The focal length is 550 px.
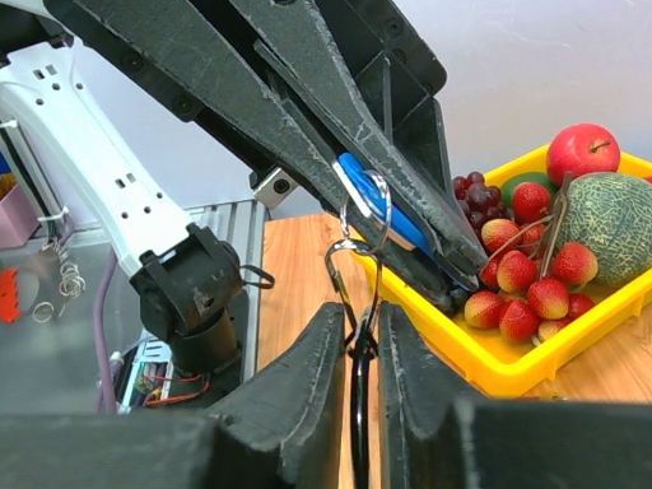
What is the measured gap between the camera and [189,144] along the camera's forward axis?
760 mm

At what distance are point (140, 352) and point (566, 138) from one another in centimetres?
51.8

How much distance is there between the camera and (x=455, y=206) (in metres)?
0.136

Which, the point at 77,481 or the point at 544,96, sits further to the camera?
the point at 544,96

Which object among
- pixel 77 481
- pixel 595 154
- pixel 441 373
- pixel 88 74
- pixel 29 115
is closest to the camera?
pixel 77 481

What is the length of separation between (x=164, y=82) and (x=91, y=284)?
1.940 feet

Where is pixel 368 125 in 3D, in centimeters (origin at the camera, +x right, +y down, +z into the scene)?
(1.0, -2.7, 12.6)

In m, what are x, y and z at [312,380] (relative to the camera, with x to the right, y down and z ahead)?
(-0.002, 0.023, 0.093)

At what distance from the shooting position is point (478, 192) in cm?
56.9

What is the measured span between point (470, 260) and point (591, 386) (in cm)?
42.7

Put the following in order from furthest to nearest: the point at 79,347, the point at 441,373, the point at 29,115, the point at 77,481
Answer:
the point at 79,347
the point at 29,115
the point at 441,373
the point at 77,481

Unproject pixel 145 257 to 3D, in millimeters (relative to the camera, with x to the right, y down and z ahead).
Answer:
(-146, 11, 456)

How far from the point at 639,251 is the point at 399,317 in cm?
45.2

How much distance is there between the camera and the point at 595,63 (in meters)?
0.706

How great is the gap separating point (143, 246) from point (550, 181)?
0.455 metres

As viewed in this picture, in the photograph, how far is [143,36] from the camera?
0.143 meters

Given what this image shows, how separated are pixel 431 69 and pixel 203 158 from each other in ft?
2.072

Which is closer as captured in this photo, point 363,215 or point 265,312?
point 363,215

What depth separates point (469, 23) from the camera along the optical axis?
670mm

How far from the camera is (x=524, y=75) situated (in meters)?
0.712

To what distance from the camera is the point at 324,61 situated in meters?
0.132

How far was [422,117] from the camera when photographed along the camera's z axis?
0.172 meters
